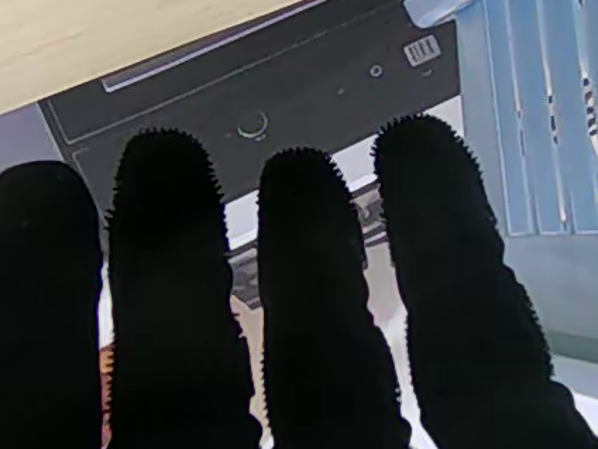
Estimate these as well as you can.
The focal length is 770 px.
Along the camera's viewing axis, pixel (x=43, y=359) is 0.096 metres out.
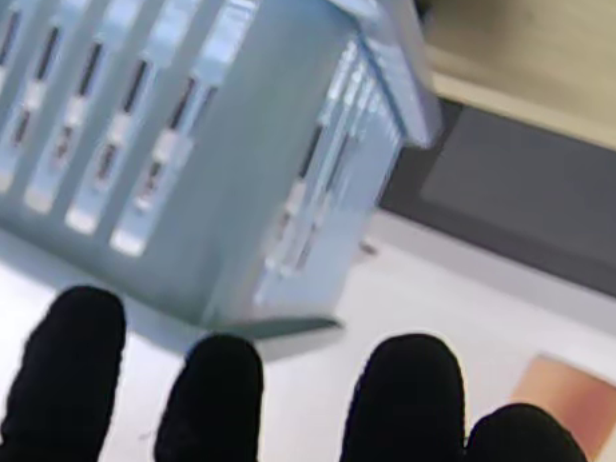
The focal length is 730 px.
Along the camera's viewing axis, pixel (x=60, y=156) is 0.265 metres out.
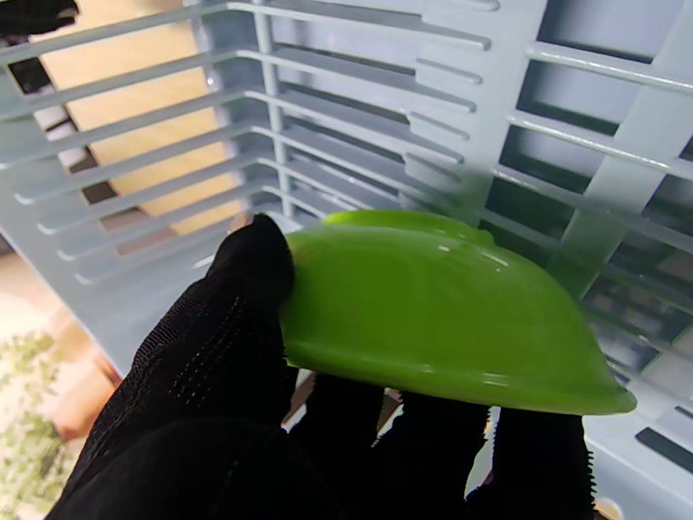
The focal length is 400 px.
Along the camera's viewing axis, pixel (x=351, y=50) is 0.177 metres out.
